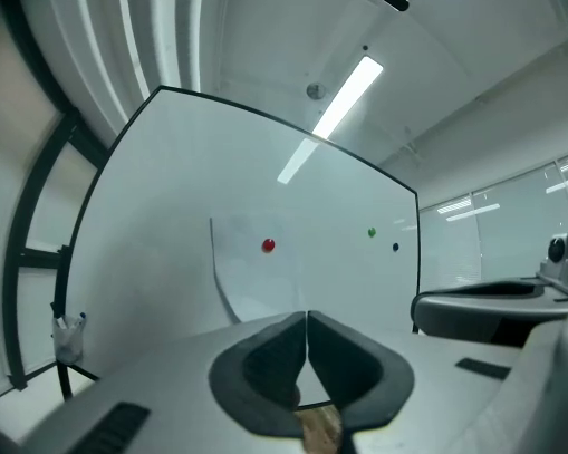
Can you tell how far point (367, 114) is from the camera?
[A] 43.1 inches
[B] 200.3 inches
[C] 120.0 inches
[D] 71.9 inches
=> [D] 71.9 inches
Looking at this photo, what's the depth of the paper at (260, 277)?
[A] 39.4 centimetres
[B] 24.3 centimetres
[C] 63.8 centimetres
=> [A] 39.4 centimetres
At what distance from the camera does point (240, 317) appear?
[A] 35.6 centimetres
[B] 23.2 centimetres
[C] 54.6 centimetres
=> [A] 35.6 centimetres
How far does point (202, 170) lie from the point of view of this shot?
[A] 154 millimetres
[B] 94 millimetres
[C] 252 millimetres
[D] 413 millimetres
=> [D] 413 millimetres
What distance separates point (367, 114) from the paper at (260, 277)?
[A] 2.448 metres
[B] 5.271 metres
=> [A] 2.448 metres
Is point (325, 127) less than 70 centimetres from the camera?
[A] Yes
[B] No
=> [B] No
